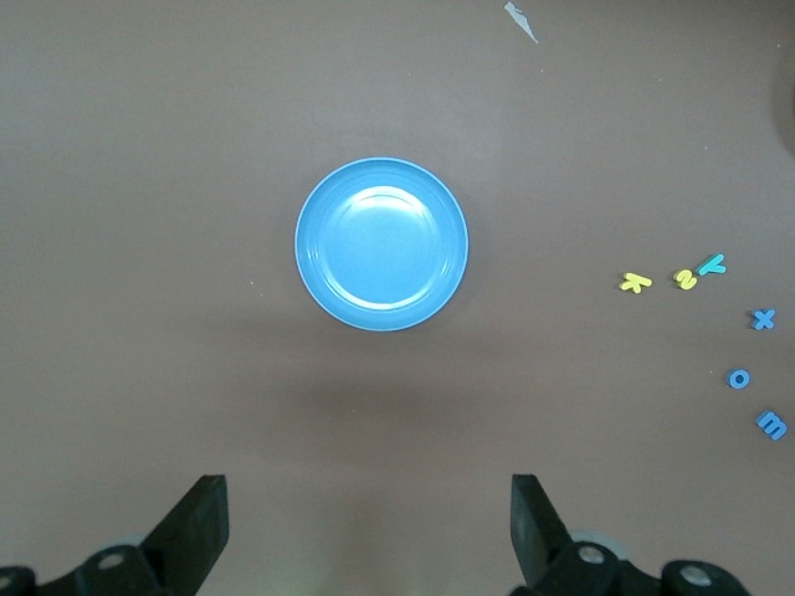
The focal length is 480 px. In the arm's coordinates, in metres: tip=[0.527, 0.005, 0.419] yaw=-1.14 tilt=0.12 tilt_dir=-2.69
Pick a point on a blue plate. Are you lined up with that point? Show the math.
Blue plate: at (381, 241)
Spot straight below the gripper: (391, 285)
Offset right in the image ≈ -0.010 m
Offset up in the image ≈ 0.052 m
Image right, in the arm's axes = (cos(yaw), sin(yaw)) = (cos(-1.14), sin(-1.14)) = (0.418, -0.909)
Image up, in the arm's axes = (-sin(yaw), cos(yaw)) = (0.909, 0.418)
Move = offset right · image right + offset up · image up = -0.010 · (0.418, -0.909) + 0.052 · (0.909, 0.418) = (0.043, 0.031) m
Goal = tip + move = (0.527, 0.005) + (0.043, 0.031) = (0.570, 0.036) m
Distance to move = √(0.043² + 0.031²) = 0.053 m
Lined up (within 0.02 m)? 0.053 ≥ 0.02, so no
